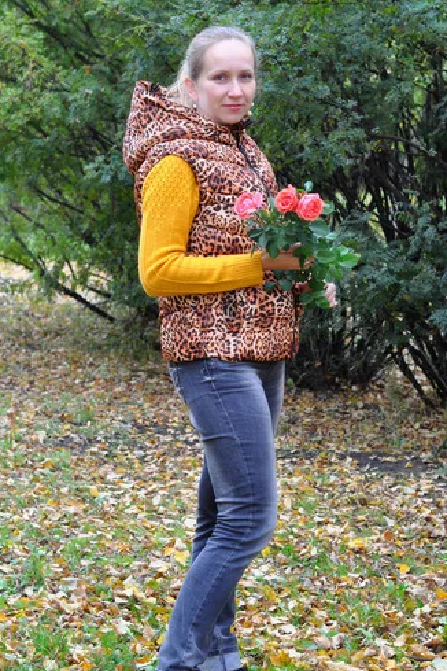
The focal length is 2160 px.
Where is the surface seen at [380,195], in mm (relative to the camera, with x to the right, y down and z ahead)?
(1079, -961, 14831)

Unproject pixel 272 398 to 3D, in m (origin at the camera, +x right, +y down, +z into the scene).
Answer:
(0.15, 0.19, 6.63)

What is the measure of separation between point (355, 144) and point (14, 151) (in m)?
7.83

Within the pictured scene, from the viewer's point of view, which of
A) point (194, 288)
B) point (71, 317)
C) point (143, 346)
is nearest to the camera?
point (194, 288)

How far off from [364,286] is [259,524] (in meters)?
7.06

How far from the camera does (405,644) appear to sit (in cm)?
835

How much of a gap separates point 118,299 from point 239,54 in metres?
14.4

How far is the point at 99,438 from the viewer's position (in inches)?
629

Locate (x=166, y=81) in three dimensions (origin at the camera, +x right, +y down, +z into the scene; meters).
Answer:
(-0.43, -1.91, 16.24)

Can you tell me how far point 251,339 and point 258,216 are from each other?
0.37 m

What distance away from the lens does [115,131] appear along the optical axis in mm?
19061

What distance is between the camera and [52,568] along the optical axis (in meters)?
10.2

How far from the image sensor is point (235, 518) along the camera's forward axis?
6271 mm

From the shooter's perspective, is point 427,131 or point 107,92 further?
point 107,92

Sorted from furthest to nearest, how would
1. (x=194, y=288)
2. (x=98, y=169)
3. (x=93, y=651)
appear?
1. (x=98, y=169)
2. (x=93, y=651)
3. (x=194, y=288)

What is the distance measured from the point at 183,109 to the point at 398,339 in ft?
25.3

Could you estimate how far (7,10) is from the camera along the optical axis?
2056 cm

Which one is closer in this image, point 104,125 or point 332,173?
point 332,173

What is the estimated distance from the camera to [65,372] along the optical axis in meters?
21.2

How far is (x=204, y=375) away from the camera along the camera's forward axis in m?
6.18

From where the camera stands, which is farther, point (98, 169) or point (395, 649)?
point (98, 169)

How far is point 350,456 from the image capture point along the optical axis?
48.8 ft

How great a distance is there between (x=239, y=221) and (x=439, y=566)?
14.5 ft
